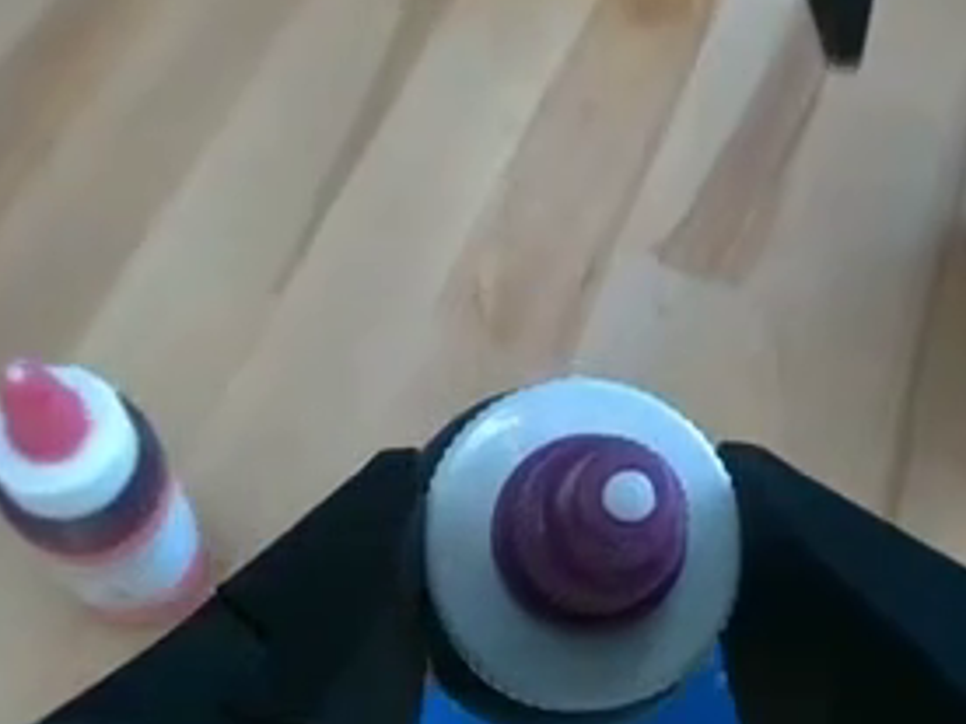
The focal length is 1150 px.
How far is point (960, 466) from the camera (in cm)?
33.6
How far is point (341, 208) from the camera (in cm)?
36.2
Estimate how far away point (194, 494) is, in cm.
31.5
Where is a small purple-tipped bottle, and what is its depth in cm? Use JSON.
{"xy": [575, 522], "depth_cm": 8.9}
